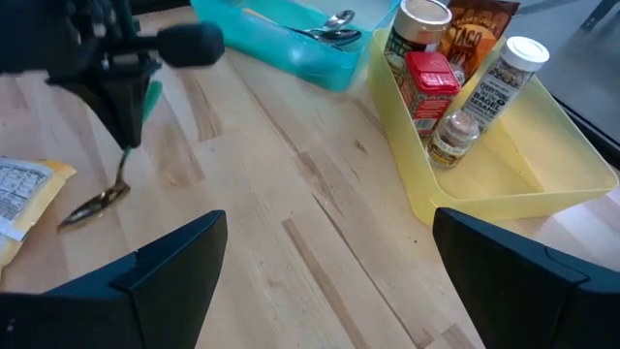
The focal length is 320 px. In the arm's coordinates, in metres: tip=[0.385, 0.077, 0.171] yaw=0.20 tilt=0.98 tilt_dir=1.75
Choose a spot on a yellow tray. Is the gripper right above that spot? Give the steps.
Yellow tray: at (533, 170)
Going straight down, the gripper lands at: (316, 326)
Offset right in the image ≈ 0.263 m
Offset up in the image ≈ 0.175 m
Image right, in the arm's axes = (cos(yaw), sin(yaw)) = (cos(0.20), sin(0.20)) = (0.980, 0.199)
Image up, in the arm's axes = (-sin(yaw), cos(yaw)) = (-0.199, 0.980)
Move = offset right × image right + offset up × image up = 0.263 × (0.980, 0.199) + 0.175 × (-0.199, 0.980) = (0.223, 0.224) m
Target = tip + move = (0.385, 0.077) + (0.223, 0.224) = (0.608, 0.301) m
Distance to move = √(0.223² + 0.224²) = 0.316 m
Lined up (within 0.02 m)? 0.316 ≥ 0.02, so no
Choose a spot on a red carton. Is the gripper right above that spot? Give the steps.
Red carton: at (429, 86)
Going straight down, the gripper lands at: (316, 326)
Offset right in the image ≈ 0.114 m
Offset up in the image ≈ 0.211 m
Image right, in the arm's axes = (cos(yaw), sin(yaw)) = (cos(0.20), sin(0.20)) = (0.980, 0.199)
Image up, in the arm's axes = (-sin(yaw), cos(yaw)) = (-0.199, 0.980)
Move = offset right × image right + offset up × image up = 0.114 × (0.980, 0.199) + 0.211 × (-0.199, 0.980) = (0.070, 0.229) m
Target = tip + move = (0.385, 0.077) + (0.070, 0.229) = (0.455, 0.306) m
Distance to move = √(0.070² + 0.229²) = 0.239 m
Lined up (within 0.02 m)? 0.239 ≥ 0.02, so no
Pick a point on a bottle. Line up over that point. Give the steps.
Bottle: at (524, 53)
Going straight down, the gripper lands at: (316, 326)
Offset right in the image ≈ 0.213 m
Offset up in the image ≈ 0.240 m
Image right, in the arm's axes = (cos(yaw), sin(yaw)) = (cos(0.20), sin(0.20)) = (0.980, 0.199)
Image up, in the arm's axes = (-sin(yaw), cos(yaw)) = (-0.199, 0.980)
Move = offset right × image right + offset up × image up = 0.213 × (0.980, 0.199) + 0.240 × (-0.199, 0.980) = (0.161, 0.278) m
Target = tip + move = (0.385, 0.077) + (0.161, 0.278) = (0.546, 0.355) m
Distance to move = √(0.161² + 0.278²) = 0.321 m
Lined up before moving (within 0.02 m)? 0.321 ≥ 0.02, so no
